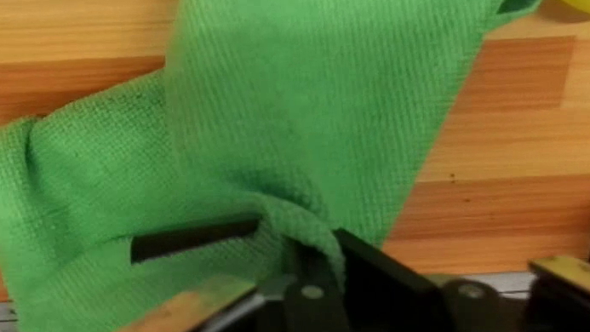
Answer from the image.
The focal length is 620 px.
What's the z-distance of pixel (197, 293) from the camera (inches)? About 4.8in.
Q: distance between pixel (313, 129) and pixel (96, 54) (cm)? About 9.2cm.
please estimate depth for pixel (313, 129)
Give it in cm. About 20.4cm.
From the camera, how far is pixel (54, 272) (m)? About 0.235m.
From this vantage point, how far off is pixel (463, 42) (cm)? About 19.8cm.
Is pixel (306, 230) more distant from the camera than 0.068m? Yes.
